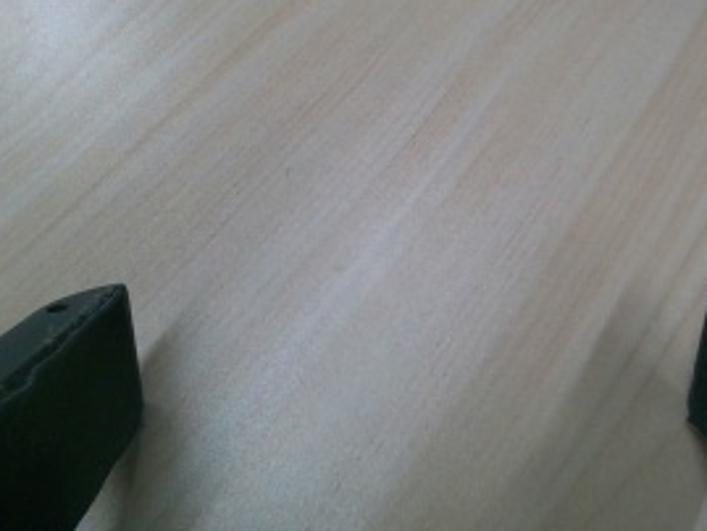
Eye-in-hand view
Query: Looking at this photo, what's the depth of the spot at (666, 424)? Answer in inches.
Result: It's 3.8 inches away.
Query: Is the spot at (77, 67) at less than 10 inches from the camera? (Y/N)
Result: Y
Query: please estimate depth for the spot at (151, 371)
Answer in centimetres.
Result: Roughly 10.3 centimetres from the viewpoint.
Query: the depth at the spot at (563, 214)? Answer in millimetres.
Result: Around 116 millimetres.
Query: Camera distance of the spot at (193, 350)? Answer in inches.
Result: About 4.1 inches.
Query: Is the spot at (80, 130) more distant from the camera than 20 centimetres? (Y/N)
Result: N
